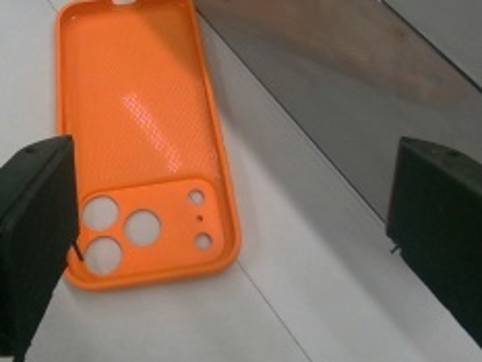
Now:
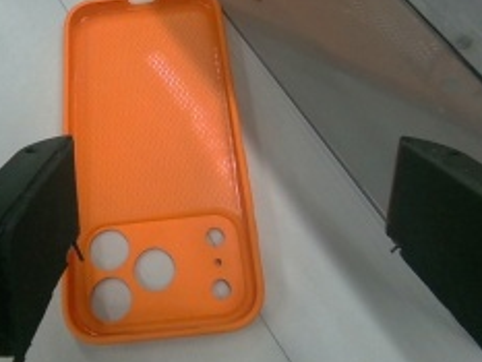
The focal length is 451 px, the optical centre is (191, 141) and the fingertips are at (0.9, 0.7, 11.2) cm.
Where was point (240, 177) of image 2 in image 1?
[217, 147]
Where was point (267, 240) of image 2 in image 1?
[243, 198]
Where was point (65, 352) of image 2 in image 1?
[61, 304]
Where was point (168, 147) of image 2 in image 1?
[152, 124]
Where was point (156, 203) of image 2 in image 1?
[142, 171]
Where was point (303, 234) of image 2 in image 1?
[274, 193]
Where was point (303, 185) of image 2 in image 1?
[272, 152]
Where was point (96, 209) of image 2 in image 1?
[88, 179]
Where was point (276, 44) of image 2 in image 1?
[243, 31]
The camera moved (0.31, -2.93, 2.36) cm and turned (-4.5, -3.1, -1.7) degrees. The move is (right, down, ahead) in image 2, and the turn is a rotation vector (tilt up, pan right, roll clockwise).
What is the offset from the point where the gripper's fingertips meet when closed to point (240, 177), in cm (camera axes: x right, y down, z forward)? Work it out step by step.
Match in image 1: (217, 147)
Lens distortion: small
Corrected for the turn = (217, 147) rotated by (4.5, 3.1, 1.7) degrees = (242, 113)
Disparity in y = 113 - 177 = -64 px
Pixels from centre = 113 - 141 = -28 px
Depth = (focal length × move down - pixels from centre × move ahead) / disparity = (451 × (-2.93) - (-28) × 2.36) / (-64) = (-1321.43 - (-66.08)) / (-64) = -1255.35 / (-64) = 19.6 cm
Right of the camera = (x - centre x) × depth / focal length = (240 - 191) × 19.6 / 451 = 2.1 cm
Down from the camera = (y - centre y) × depth / focal length = (177 - 141) × 19.6 / 451 = 1.6 cm
From the fingertips = (right, down, depth) - fingertips = (2.1, 1.6, 19.6) - (0.9, 0.7, 11.2) = (1.2, 0.9, 8.4) cm
Would the fingertips close on that exact spot? no
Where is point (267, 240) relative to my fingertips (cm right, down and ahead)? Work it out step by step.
Match in image 1: (243, 198)
Lens distortion: small
Corrected for the turn = (243, 198) rotated by (4.5, 3.1, 1.7) degrees = (266, 164)
Disparity in y = 164 - 240 = -76 px
Pixels from centre = 164 - 141 = 23 px
Depth = (focal length × move down - pixels from centre × move ahead) / disparity = (451 × (-2.93) - 23 × 2.36) / (-76) = (-1321.43 - 54.28) / (-76) = -1375.71 / (-76) = 18.1 cm
Right of the camera = (x - centre x) × depth / focal length = (267 - 191) × 18.1 / 451 = 3.1 cm
Down from the camera = (y - centre y) × depth / focal length = (240 - 141) × 18.1 / 451 = 4.0 cm
From the fingertips = (right, down, depth) - fingertips = (3.1, 4.0, 18.1) - (0.9, 0.7, 11.2) = (2.2, 3.3, 6.9) cm
Would the fingertips close on that exact spot? no
